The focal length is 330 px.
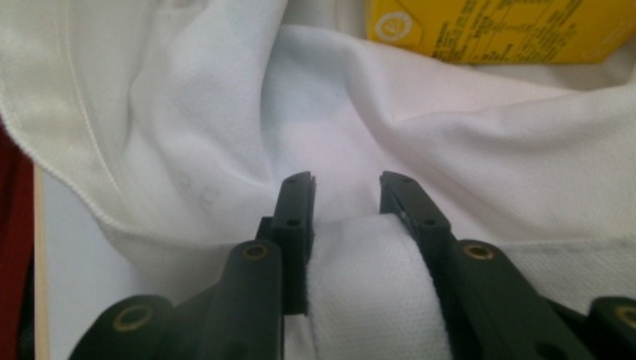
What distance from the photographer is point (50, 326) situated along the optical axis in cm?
12.3

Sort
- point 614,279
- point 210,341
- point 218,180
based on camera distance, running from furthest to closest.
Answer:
point 218,180
point 614,279
point 210,341

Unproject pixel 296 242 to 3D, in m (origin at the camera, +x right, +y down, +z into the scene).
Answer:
(-0.005, 0.014, 0.072)

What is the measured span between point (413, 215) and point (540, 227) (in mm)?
34

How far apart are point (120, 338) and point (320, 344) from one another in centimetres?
3.4

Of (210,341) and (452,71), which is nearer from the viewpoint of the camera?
(210,341)

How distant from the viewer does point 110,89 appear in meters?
0.12

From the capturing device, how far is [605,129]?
76 millimetres

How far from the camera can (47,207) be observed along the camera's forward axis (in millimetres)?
140

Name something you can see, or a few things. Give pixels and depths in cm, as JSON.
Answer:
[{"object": "carton", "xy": [495, 26], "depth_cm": 12.8}]

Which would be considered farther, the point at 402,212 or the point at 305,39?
the point at 305,39

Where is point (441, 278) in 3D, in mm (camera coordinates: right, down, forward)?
(27, 21, 70)

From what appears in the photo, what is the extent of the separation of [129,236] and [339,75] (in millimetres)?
82

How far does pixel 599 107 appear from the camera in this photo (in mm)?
77

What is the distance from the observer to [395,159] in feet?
0.33

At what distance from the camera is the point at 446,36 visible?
0.12 meters

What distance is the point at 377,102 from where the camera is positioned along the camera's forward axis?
99 mm

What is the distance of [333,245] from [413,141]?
0.04 metres
